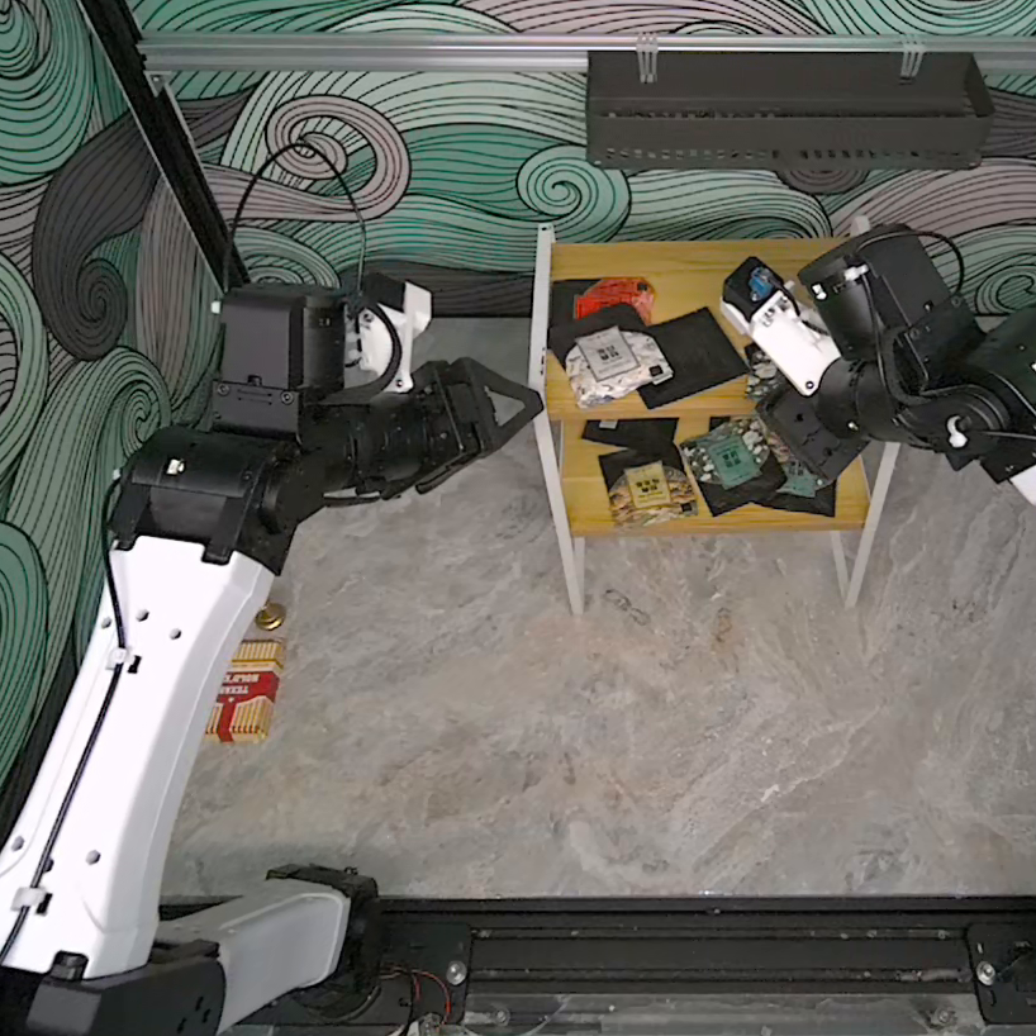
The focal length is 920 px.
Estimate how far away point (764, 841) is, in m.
0.82
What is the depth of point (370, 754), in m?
0.87
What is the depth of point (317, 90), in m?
1.03
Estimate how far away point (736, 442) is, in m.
0.89
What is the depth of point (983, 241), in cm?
119.1
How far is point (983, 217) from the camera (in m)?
1.16
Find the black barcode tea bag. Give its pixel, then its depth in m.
(642, 447), 0.901 m
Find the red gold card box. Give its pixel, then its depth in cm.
(246, 685), 89.0 cm
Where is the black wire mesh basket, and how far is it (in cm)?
(660, 109), 97.1 cm
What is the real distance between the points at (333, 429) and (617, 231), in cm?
69.2
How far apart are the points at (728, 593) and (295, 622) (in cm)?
45.3
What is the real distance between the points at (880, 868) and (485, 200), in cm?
84.4
